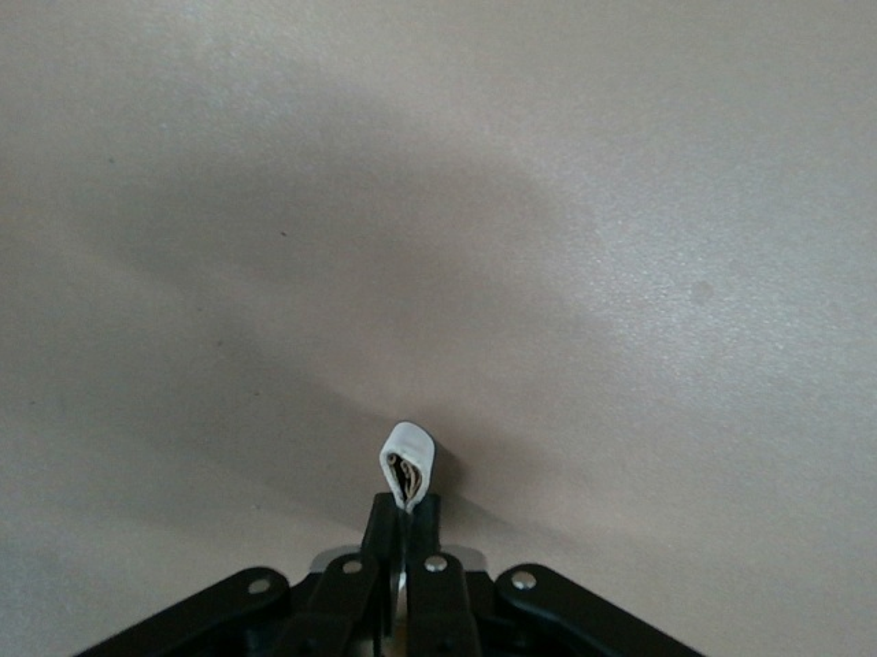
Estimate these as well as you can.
**Question:** Report the depth value at the small white-wrapped scrap. Measure in inches. Roughly is fine.
**Answer:** 6

**Question:** I need the length of the small white-wrapped scrap. Measure in inches. Roughly is fine.
**Answer:** 1

